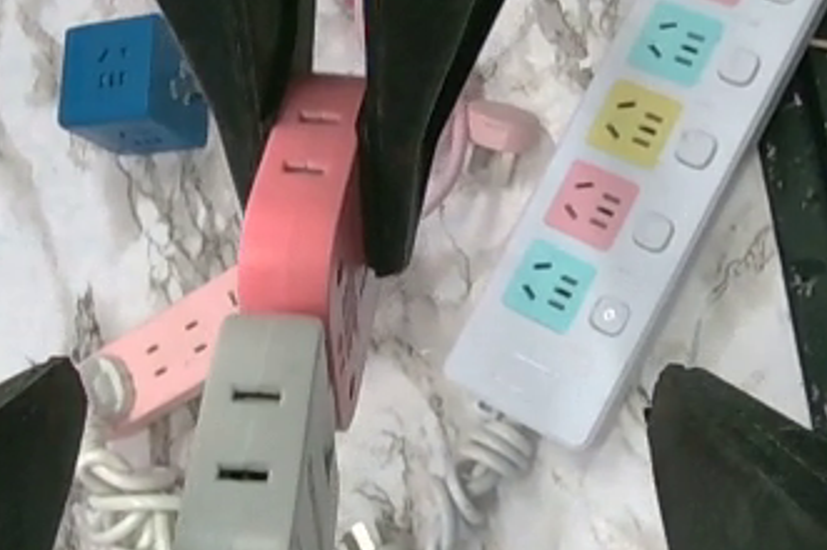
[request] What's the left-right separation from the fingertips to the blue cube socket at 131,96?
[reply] That's 5.5 inches to the left.
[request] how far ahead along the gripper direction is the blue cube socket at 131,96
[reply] 12.6 inches forward.
